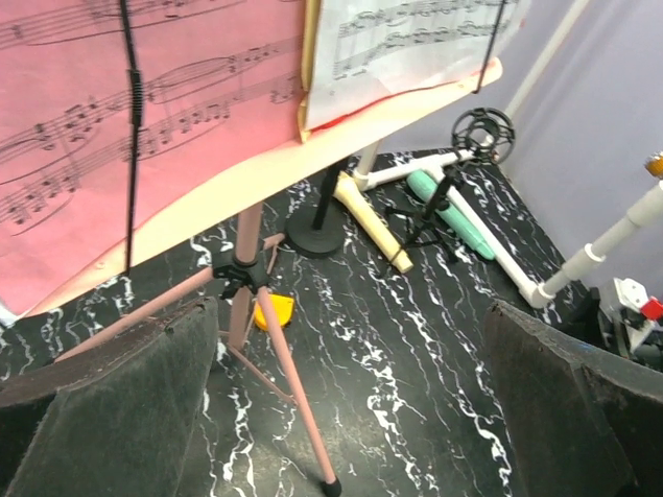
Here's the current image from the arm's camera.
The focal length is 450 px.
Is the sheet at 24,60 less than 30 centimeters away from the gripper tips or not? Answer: Yes
